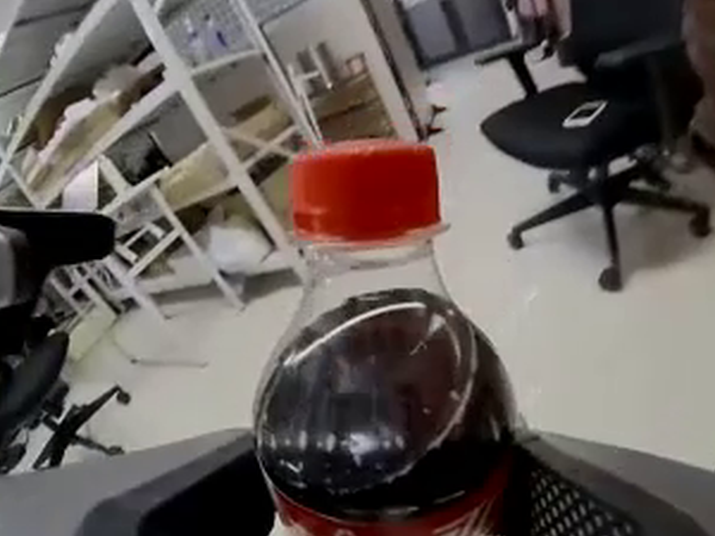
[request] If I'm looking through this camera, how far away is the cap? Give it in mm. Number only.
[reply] 75
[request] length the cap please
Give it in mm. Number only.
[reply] 33
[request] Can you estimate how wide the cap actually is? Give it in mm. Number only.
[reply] 21
